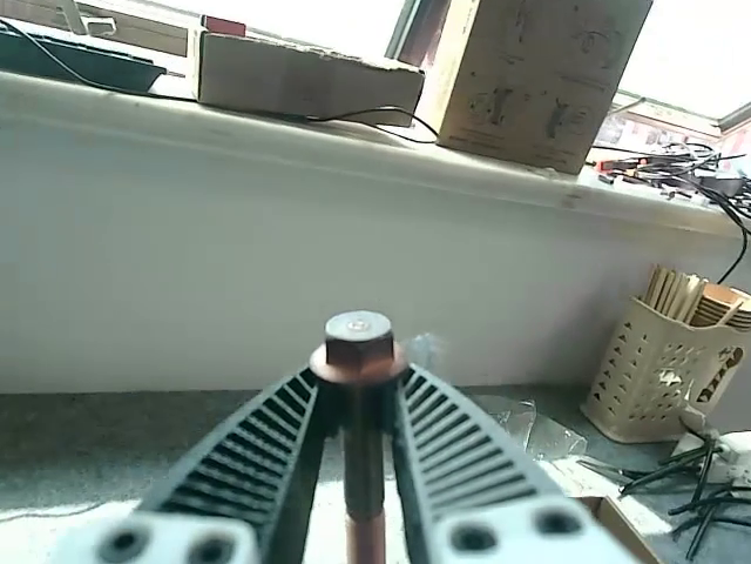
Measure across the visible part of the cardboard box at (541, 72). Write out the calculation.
True size ≈ 18.6 cm
Opposite edges: (436, 51), (616, 87)
Size in pixels = √((616 - 436)² + (87 - 51)²) = 184 px
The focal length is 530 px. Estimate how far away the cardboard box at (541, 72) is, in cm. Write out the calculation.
Depth = focal length × true size / size in pixels = 530 × 18.6 / 184 = 53.6 cm
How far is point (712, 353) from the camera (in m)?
0.575
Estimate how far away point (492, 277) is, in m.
0.581
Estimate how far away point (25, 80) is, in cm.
34.8
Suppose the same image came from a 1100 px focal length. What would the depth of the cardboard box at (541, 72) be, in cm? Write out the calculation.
Depth = focal length × true size / size in pixels = 1100 × 18.6 / 184 = 111.2 cm
